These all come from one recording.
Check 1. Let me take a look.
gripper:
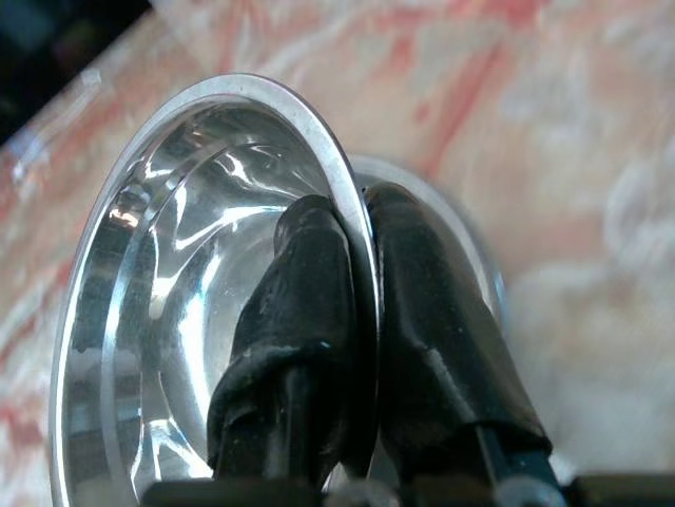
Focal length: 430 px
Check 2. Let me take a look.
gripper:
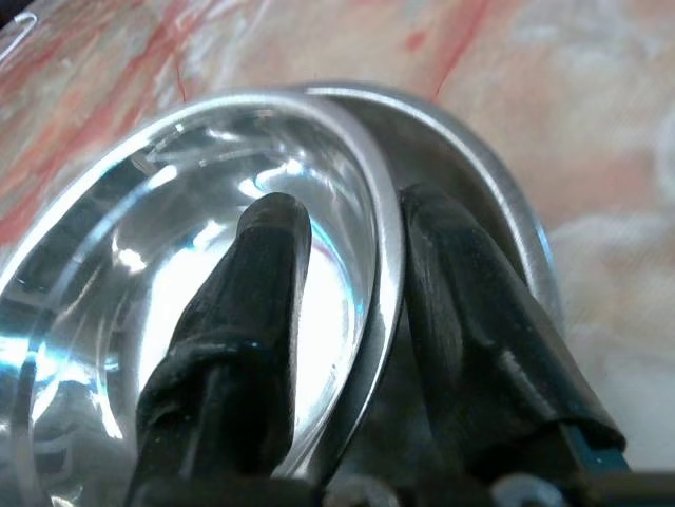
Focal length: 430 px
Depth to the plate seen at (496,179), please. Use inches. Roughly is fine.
5
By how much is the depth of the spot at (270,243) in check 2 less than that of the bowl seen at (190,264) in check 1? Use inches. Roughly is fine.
4
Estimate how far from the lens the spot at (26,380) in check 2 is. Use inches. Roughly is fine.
6
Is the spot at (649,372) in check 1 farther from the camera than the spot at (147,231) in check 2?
No.
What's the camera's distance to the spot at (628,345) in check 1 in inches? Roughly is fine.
5
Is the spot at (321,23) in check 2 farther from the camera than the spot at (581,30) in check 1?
Yes.
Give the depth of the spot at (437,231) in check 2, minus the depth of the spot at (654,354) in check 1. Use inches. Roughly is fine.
-2
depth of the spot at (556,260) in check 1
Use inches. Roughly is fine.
6
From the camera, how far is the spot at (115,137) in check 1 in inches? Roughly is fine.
18
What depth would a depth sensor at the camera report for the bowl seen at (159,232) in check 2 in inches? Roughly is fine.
7
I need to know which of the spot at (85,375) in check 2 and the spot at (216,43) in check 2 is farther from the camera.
spot at (216,43) in check 2
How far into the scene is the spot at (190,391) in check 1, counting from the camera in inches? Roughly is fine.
6
